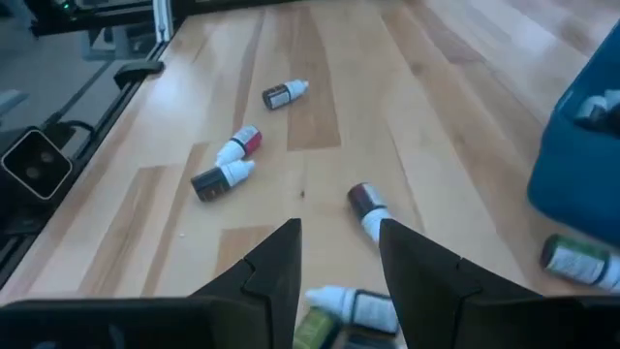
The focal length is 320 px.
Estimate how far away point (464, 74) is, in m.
0.322
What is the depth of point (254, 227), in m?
0.214
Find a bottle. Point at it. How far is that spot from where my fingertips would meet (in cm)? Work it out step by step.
Where the fingertips would meet: at (341, 230), depth ≈ 10.9 cm
Bottle: at (362, 308), depth ≈ 15.1 cm
Ahead = object depth − fingertip depth = 15.1 − 10.9 = 4.2 cm
Right of the fingertips ≈ 1.5 cm
Down from the fingertips ≈ 4.5 cm
Total distance = √(ahead² + right² + down²) = √(4.2² + 1.5² + 4.5²) = 6.3 cm
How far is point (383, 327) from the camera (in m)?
0.146
